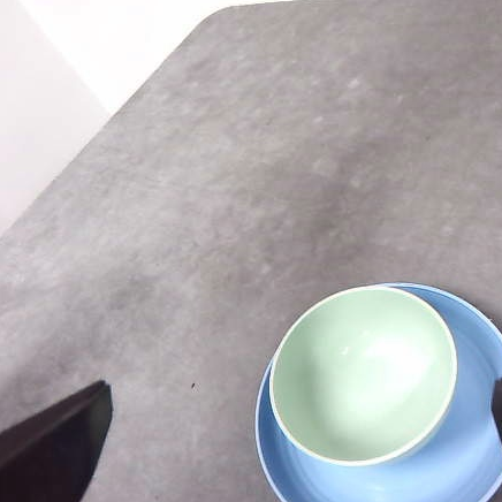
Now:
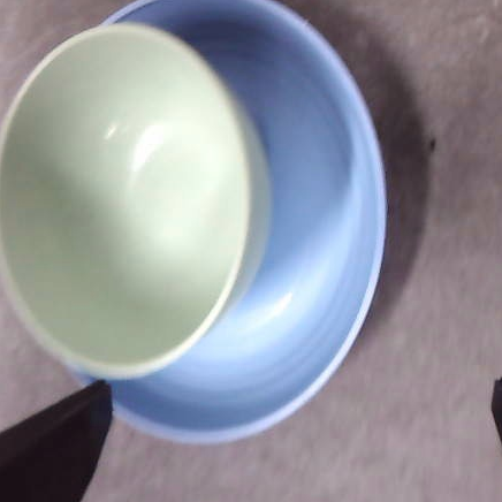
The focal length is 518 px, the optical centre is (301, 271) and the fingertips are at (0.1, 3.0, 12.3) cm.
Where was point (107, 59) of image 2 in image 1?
[373, 302]
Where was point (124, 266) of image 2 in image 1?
[323, 416]
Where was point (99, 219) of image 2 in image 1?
[317, 384]
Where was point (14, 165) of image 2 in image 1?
[295, 336]
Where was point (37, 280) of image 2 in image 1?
[281, 401]
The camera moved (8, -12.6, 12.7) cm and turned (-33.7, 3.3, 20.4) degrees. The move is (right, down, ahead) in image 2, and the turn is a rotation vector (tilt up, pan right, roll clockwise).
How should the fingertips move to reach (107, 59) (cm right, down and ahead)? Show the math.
Match in image 1: (373, 302)
Lens distortion: small
Corrected for the turn = (373, 302) rotated by (33.7, -3.3, -20.4) degrees = (298, -51)
Disparity in x = 298 - 107 = 191 px
Pixels from centre = 298 - 301 = -3 px
Depth = (focal length * move right - pixels from centre * move ahead) / disparity = (518 * 8 - (-3) * 12.7) / 191 = (4144 - (-38.1)) / 191 = 4182.1 / 191 = 21.9 cm
Right of the camera = (x - centre x) * depth / focal length = (107 - 301) * 21.9 / 518 = -8.2 cm
Down from the camera = (y - centre y) * depth / focal length = (59 - 271) * 21.9 / 518 = -9.0 cm
Offset = (right, down, depth) - fingertips = (-8.2, -9.0, 21.9) - (0.1, 3.0, 12.3) = (-8.3, -12.0, 9.6) cm
Would closing now pinch that exact spot? no
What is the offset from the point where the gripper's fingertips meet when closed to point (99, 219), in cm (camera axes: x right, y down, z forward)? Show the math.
Match in image 1: (317, 384)
Lens distortion: small
Corrected for the turn = (317, 384) rotated by (33.7, -3.3, -20.4) degrees = (270, 67)
Disparity in x = 270 - 99 = 171 px
Pixels from centre = 270 - 301 = -31 px
Depth = (focal length * move right - pixels from centre * move ahead) / disparity = (518 * 8 - (-31) * 12.7) / 171 = (4144 - (-393.7)) / 171 = 4537.7 / 171 = 26.5 cm
Right of the camera = (x - centre x) * depth / focal length = (99 - 301) * 26.5 / 518 = -10.3 cm
Down from the camera = (y - centre y) * depth / focal length = (219 - 271) * 26.5 / 518 = -2.7 cm
Offset = (right, down, depth) - fingertips = (-10.3, -2.7, 26.5) - (0.1, 3.0, 12.3) = (-10.4, -5.7, 14.2) cm
Would closing now pinch that exact spot? no
